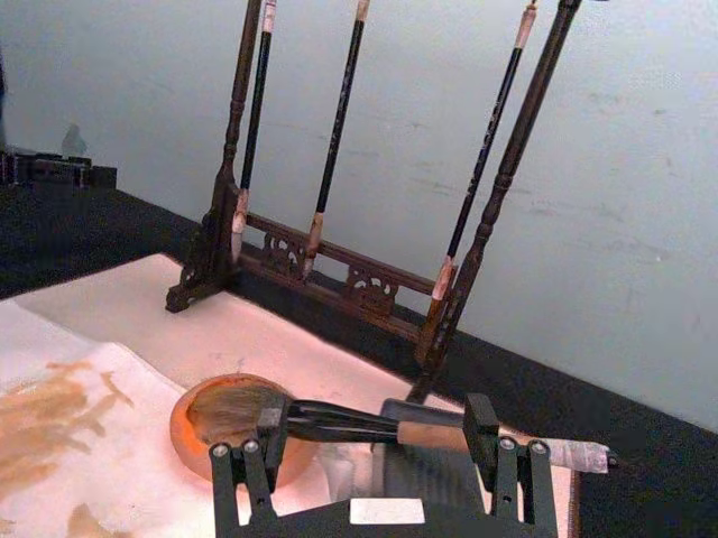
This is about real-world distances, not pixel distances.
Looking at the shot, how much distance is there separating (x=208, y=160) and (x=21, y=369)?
41.1 cm

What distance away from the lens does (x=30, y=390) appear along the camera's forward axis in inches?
11.94

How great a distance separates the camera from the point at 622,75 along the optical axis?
415 millimetres

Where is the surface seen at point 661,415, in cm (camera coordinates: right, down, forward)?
(32.0, 15.4, 46.0)

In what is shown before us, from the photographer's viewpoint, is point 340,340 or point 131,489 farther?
point 340,340

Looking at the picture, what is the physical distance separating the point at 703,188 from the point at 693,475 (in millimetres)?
261

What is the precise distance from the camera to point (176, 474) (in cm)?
27.7

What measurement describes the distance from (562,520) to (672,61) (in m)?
0.402

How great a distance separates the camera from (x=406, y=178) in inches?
21.02

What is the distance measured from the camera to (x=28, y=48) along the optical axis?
0.763m

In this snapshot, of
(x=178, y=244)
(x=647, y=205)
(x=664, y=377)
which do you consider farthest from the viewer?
(x=178, y=244)

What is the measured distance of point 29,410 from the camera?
291 mm

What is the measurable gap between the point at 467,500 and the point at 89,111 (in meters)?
0.817

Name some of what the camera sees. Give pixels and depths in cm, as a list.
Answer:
- brush (348,421): 27.3 cm

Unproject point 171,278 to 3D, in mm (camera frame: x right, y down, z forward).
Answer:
(-214, 10, 508)

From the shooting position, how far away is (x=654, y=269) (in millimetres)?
446

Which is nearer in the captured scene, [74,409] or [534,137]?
[74,409]

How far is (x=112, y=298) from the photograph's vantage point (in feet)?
1.458
